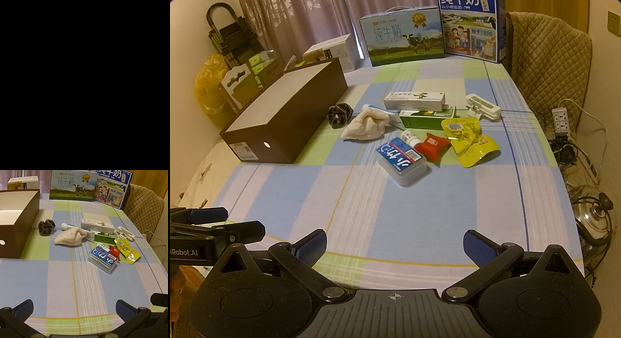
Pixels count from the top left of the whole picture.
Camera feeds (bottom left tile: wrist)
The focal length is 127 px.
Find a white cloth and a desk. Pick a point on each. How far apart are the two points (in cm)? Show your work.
White cloth: pixel (69, 236), depth ≈ 37.3 cm
Desk: pixel (13, 270), depth ≈ 31.0 cm
Gap in the image plane ≈ 18.0 cm
Depth gap = 37.3 - 31.0 = 6.3 cm
Total distance = sqrt(gap in the image plane^2 + depth gap^2) = sqrt(18.0^2 + 6.3^2) = 19.1 cm
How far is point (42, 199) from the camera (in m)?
0.635
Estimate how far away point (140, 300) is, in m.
0.308
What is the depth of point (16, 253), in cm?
32.2
